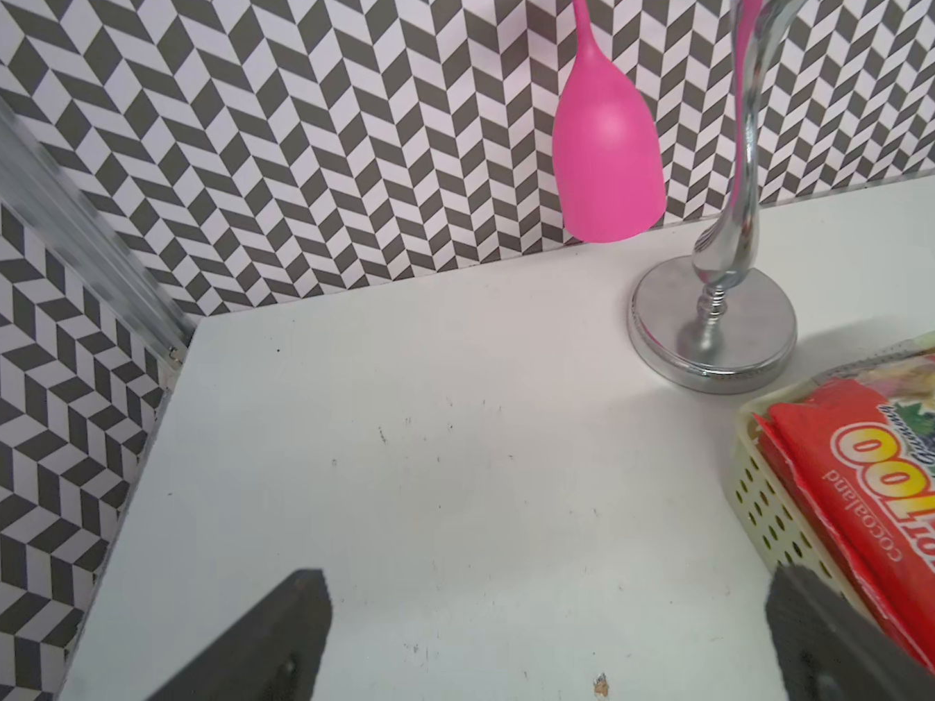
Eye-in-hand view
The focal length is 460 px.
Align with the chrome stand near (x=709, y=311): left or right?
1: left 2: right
2
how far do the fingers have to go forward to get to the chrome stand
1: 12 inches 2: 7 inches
1
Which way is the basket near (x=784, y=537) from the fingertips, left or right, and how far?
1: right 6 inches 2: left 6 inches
1
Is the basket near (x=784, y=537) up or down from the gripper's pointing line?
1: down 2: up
1
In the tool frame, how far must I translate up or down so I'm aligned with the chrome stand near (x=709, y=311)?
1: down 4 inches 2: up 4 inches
1
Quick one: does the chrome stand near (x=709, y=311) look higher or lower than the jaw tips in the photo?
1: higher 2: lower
1
